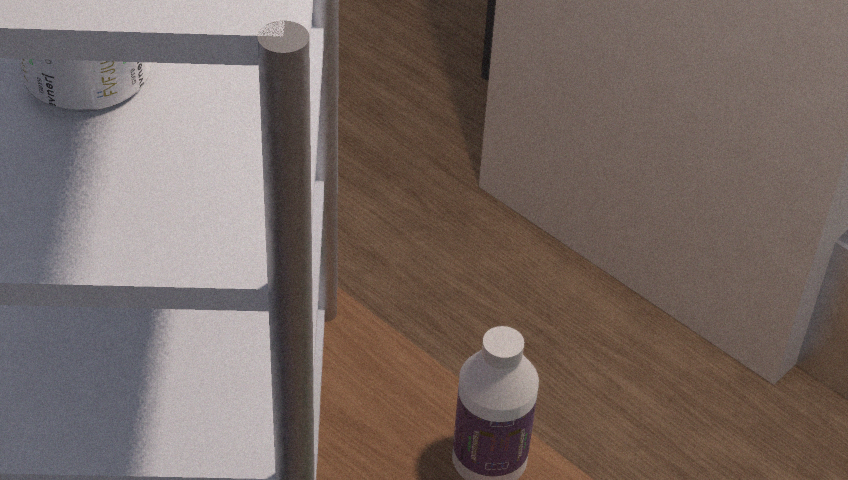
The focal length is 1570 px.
<question>Please tell me the depth of the bottle @ (495, 409) as seen from the camera.</question>
<answer>It's about 114.0 cm away.</answer>
<question>Please tell me the depth of the spot at (318, 427) as seen from the camera.</question>
<answer>It's about 122.6 cm away.</answer>
<question>Please tell me the depth of the spot at (726, 388) as seen from the camera.</question>
<answer>It's about 240.8 cm away.</answer>
<question>Please tell me the depth of the spot at (513, 324) as seen from the camera.</question>
<answer>It's about 248.1 cm away.</answer>
